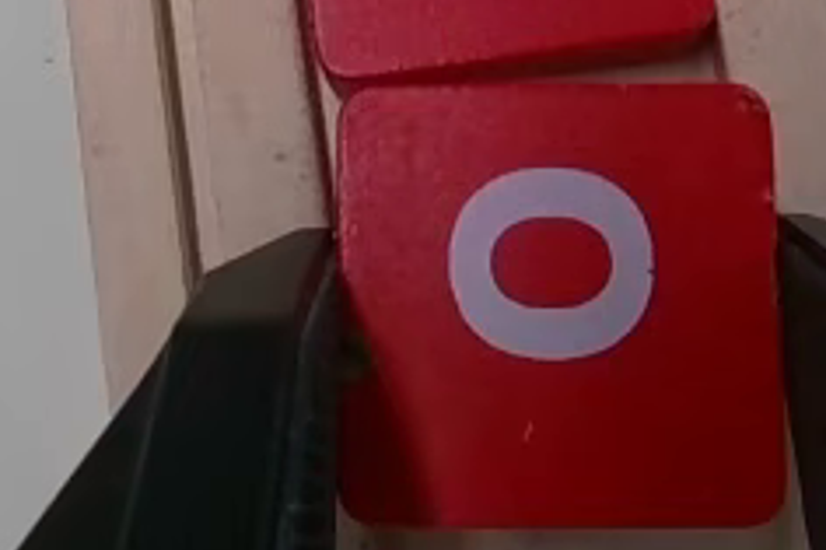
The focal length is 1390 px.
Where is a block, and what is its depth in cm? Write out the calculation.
Location: (554, 243)
Edge pixels: (563, 85), (563, 527)
Size in pixels = 527 − 85 = 442 px
Real size ≈ 3.0 cm
Distance = focal length × real size / size in pixels = 1390 × 3.0 / 442 = 9.4 cm
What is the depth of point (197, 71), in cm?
11.6
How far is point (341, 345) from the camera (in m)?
0.094
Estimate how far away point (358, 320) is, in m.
0.095
